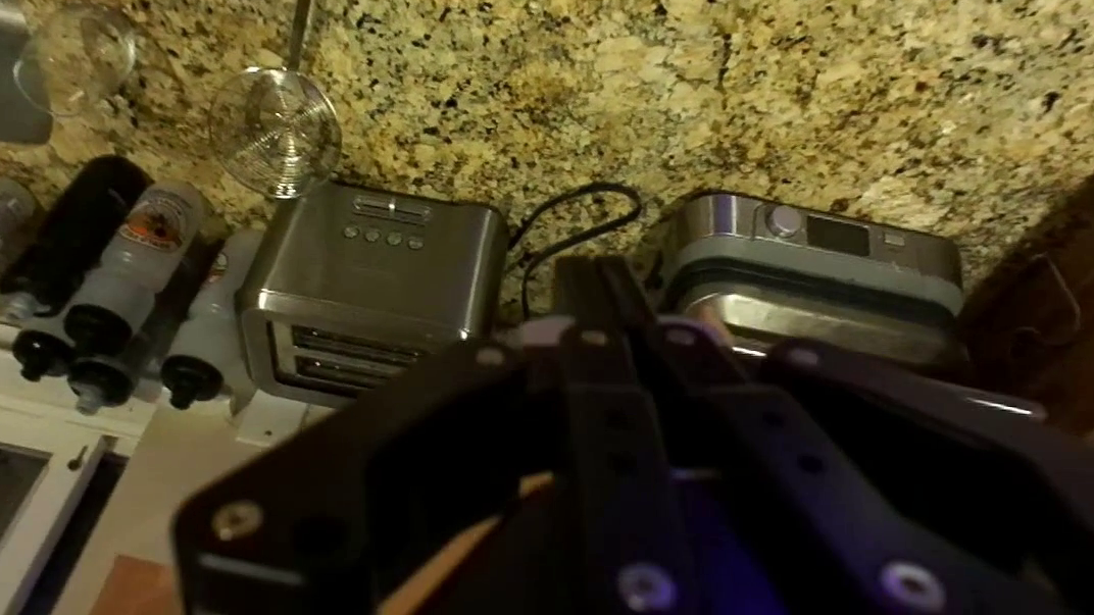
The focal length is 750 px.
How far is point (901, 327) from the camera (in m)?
0.73
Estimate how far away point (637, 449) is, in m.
0.09
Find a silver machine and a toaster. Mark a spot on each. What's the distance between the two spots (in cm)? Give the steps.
Silver machine: pixel (772, 269), depth ≈ 75.5 cm
Toaster: pixel (373, 282), depth ≈ 76.7 cm
Gap across the image ≈ 40.4 cm
Depth gap = 76.7 - 75.5 = 1.2 cm
Straight-line distance = sqrt(gap across the image^2 + depth gap^2) = sqrt(40.4^2 + 1.2^2) = 40.4 cm
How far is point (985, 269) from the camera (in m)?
0.82
